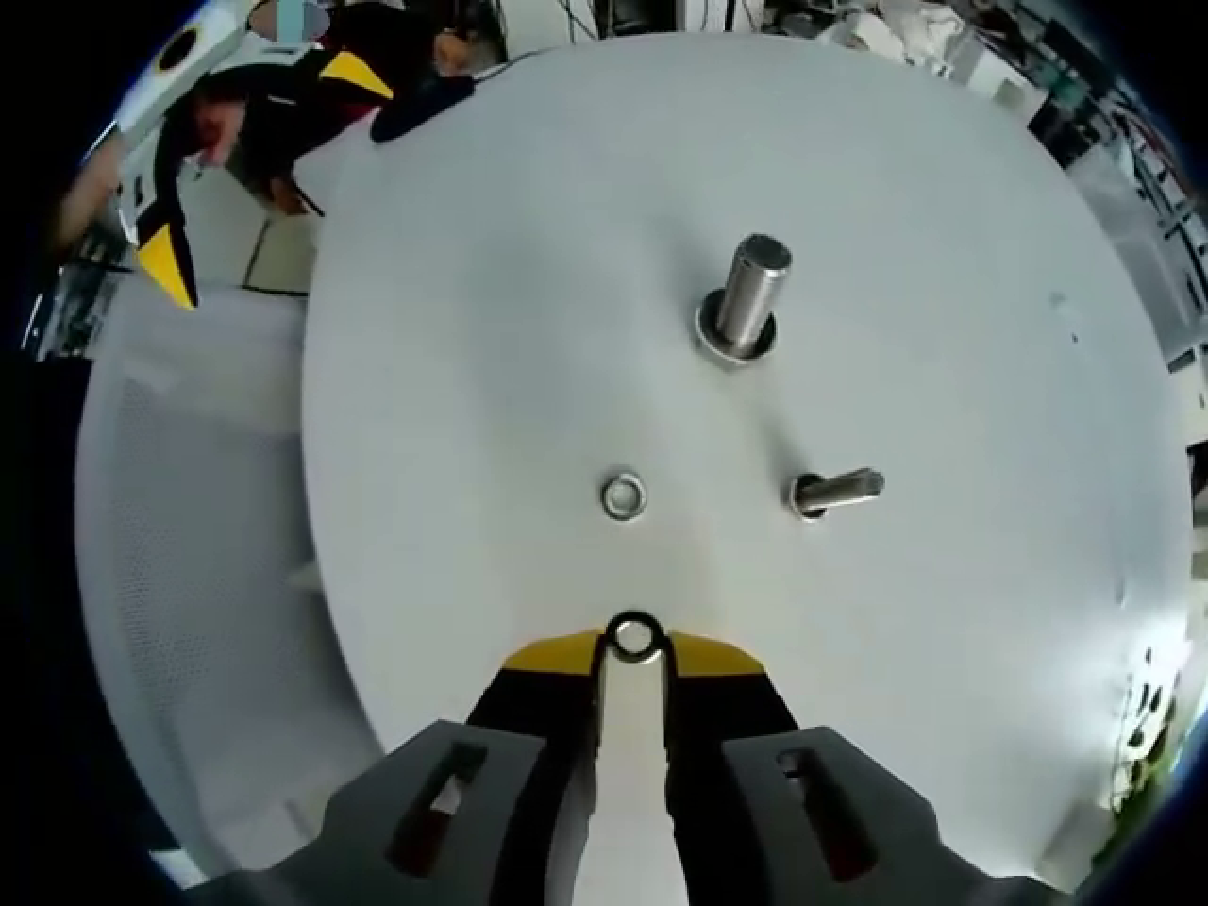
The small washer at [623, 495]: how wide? Roughly 1.9 cm.
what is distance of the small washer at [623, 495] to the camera Roughly 16.1 cm.
